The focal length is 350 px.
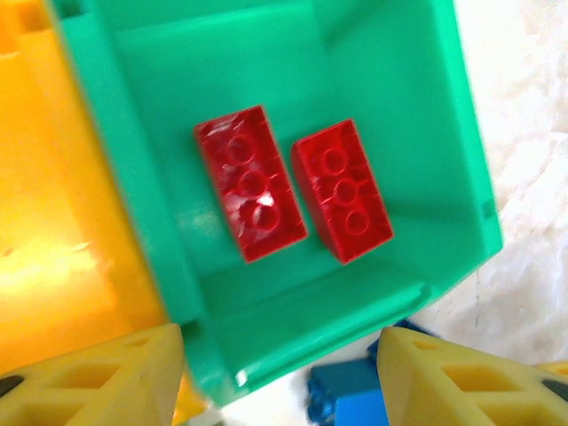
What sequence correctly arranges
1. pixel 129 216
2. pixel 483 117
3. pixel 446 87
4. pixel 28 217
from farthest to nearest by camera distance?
pixel 483 117 > pixel 28 217 > pixel 446 87 > pixel 129 216

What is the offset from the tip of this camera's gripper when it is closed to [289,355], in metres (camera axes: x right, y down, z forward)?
(0.004, 0.024, 0.051)

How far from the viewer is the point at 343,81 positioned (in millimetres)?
174

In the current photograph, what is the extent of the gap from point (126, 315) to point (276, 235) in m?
0.082

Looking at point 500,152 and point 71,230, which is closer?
point 71,230

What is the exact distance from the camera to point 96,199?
9.0 centimetres

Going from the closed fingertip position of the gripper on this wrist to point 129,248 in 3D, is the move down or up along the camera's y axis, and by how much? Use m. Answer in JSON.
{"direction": "up", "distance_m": 0.026}

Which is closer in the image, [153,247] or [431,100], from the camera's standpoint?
[153,247]

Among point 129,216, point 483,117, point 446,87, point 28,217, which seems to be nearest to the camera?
point 129,216

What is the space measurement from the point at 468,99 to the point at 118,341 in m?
0.131

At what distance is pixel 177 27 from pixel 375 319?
6.40 inches

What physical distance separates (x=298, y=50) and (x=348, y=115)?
42 millimetres

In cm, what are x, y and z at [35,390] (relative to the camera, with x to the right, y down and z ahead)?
(-4.2, 3.0, 6.0)

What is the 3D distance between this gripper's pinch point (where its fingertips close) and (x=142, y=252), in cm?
4.5

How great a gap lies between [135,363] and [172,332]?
16mm

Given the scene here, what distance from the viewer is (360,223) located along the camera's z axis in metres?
0.174

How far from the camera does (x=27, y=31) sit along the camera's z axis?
0.083m

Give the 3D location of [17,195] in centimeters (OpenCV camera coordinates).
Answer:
(-11.2, -0.9, 14.8)

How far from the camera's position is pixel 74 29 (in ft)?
0.275

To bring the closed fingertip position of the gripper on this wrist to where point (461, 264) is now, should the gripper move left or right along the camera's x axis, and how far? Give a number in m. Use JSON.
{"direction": "right", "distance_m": 0.074}

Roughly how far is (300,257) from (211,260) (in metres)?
0.047

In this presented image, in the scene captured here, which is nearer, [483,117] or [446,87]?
[446,87]

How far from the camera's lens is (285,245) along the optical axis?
16.1cm

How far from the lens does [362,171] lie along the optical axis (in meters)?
0.172

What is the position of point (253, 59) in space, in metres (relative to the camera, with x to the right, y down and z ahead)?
(-0.012, -0.077, 0.172)

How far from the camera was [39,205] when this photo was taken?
0.151 meters

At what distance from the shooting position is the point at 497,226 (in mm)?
130
